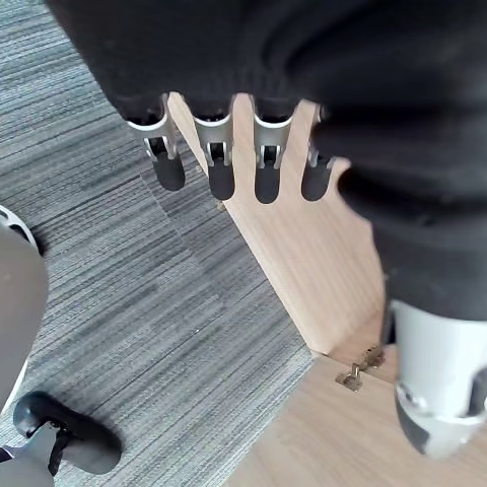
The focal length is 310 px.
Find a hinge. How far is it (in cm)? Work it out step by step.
Location: (372, 359)
Edges: (345, 386), (383, 351)
Apparent size = √((383 − 345)² + (386 − 351)²) = 52 px
Actual size ≈ 9.7 cm
Depth = focal length × actual size ÷ apparent size = 310 × 9.7 ÷ 52 = 57.8 cm
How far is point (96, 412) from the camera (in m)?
0.547
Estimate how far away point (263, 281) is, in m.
0.692
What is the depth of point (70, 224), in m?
0.544
